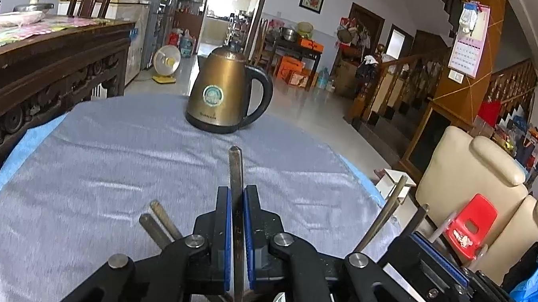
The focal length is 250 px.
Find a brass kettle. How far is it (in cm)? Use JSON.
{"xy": [221, 93], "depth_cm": 59.9}
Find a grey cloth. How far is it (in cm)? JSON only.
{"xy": [73, 204], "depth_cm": 30.9}
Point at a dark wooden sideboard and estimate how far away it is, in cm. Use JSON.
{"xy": [37, 91], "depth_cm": 40.6}
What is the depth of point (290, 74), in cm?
427.9
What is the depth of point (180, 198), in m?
0.400
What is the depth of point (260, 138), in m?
0.677
